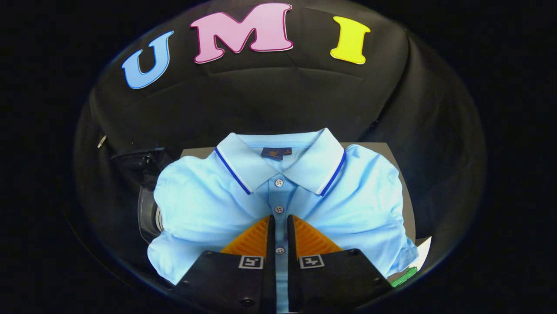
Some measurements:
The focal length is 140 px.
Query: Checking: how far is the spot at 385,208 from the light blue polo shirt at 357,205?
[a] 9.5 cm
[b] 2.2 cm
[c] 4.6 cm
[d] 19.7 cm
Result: [c]
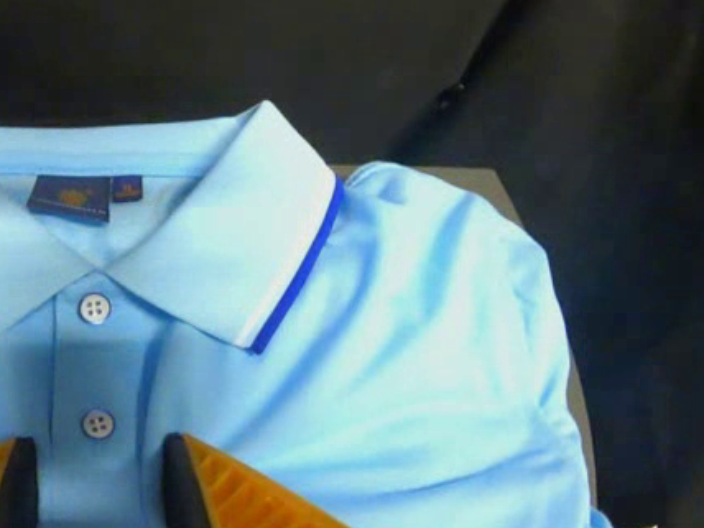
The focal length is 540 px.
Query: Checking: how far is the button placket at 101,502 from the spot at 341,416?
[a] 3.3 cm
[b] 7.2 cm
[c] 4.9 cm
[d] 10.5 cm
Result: [b]
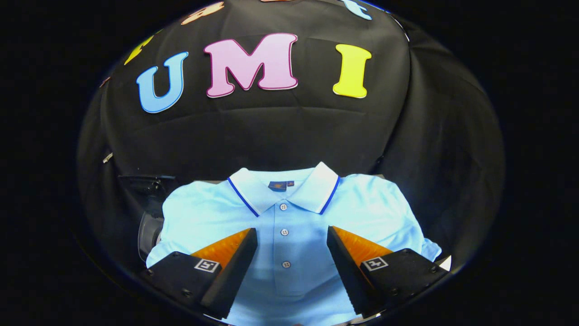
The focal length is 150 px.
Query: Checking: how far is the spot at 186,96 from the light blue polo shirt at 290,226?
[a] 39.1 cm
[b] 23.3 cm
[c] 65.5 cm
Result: [c]
